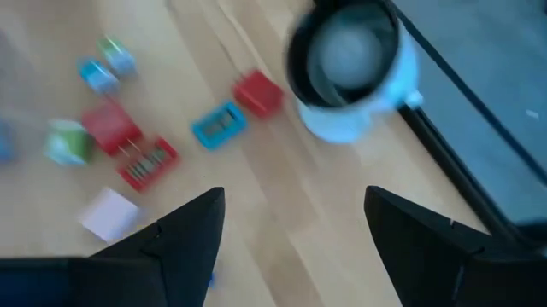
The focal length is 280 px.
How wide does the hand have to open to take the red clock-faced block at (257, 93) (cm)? 6.2 cm
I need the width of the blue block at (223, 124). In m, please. 0.040 m
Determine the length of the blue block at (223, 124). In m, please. 0.067 m
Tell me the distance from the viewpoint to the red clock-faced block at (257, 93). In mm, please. 365 mm
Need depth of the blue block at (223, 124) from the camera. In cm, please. 35.9 cm
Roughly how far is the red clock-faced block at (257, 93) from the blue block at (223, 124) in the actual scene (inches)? 2.4 in
